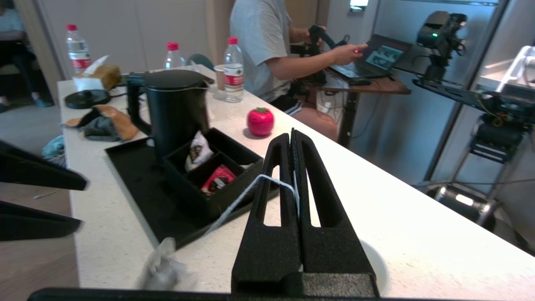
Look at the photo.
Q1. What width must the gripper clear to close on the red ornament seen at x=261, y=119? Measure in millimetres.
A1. 70 millimetres

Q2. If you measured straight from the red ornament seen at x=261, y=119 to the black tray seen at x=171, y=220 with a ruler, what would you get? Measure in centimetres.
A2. 34.6 centimetres

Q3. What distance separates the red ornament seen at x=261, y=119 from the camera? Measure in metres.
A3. 0.707 metres

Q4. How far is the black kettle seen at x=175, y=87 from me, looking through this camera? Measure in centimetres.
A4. 51.2 centimetres

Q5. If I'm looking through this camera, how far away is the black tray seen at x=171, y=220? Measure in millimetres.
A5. 468 millimetres

